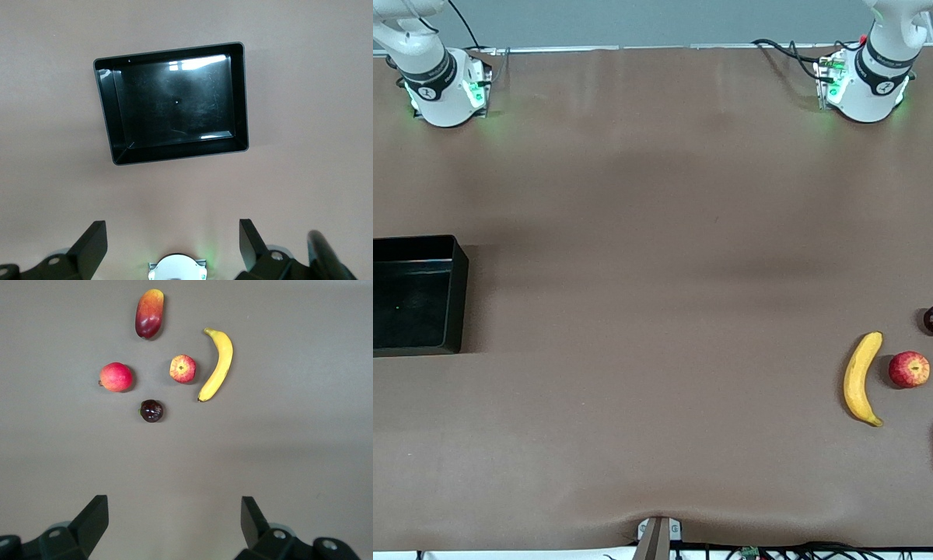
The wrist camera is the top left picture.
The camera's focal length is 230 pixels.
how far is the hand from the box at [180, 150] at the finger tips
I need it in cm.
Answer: 41.1
